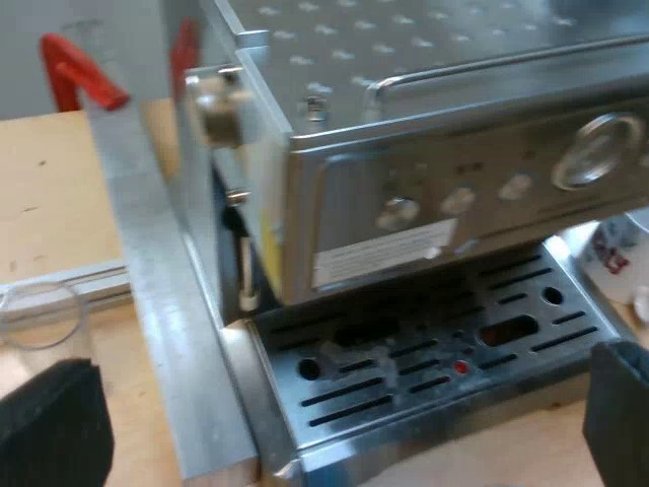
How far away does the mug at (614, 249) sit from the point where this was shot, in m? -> Somewhere near 0.567 m.
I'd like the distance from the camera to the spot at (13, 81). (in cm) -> The camera is 72.0 cm from the spot at (13, 81).
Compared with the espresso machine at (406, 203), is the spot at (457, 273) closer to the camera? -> no
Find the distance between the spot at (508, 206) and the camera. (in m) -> 0.290 m or so.
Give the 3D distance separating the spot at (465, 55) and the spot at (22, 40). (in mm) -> Roughly 620 mm in a straight line.
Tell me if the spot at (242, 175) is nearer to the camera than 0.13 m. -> no
